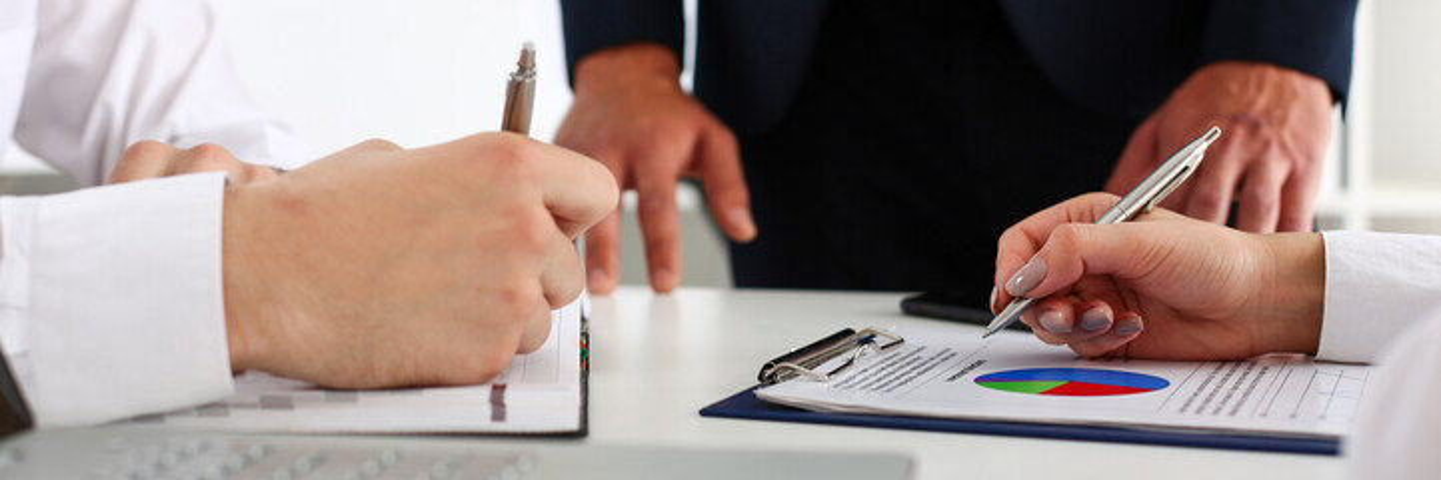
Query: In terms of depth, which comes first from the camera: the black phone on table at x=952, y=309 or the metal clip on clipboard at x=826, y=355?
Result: metal clip on clipboard
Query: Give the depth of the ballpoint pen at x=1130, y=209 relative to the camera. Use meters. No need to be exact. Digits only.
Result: 0.96
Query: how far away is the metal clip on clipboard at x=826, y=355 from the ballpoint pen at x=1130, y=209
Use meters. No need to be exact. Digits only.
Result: 0.17
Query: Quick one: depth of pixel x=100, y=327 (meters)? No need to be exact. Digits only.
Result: 0.79
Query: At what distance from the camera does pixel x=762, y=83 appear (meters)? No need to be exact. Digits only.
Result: 1.55
